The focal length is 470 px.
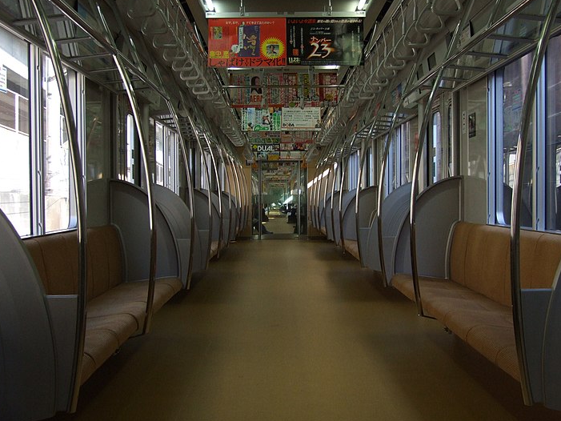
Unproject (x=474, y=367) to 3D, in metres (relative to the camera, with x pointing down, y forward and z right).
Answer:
(1.03, 3.07, 1.27)

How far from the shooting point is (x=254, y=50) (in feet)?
17.2

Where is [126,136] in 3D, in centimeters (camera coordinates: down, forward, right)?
(-85, 536, -178)

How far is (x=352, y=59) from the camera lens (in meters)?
5.32

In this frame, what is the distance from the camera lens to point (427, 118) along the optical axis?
11.1ft

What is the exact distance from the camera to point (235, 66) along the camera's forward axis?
203 inches

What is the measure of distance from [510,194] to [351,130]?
15.0 feet

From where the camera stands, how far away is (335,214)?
9.70 m

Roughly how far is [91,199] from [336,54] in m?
3.12

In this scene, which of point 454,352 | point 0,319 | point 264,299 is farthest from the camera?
point 264,299

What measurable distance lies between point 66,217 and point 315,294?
9.38 feet

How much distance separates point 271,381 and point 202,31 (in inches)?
216

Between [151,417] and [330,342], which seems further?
[330,342]

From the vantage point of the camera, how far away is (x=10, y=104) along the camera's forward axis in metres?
3.33

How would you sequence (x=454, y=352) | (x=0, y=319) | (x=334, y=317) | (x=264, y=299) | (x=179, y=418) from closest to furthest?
(x=0, y=319) < (x=179, y=418) < (x=454, y=352) < (x=334, y=317) < (x=264, y=299)

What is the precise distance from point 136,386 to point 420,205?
3.04 metres

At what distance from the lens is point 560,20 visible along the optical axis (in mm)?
2952

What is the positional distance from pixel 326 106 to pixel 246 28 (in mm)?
4430

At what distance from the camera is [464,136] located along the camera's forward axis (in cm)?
487

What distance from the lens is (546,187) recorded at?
140 inches

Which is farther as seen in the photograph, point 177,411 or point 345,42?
point 345,42

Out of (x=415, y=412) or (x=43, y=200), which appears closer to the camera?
(x=415, y=412)

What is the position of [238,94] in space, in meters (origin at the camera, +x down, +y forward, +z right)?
(-2.01, 8.09, -0.72)
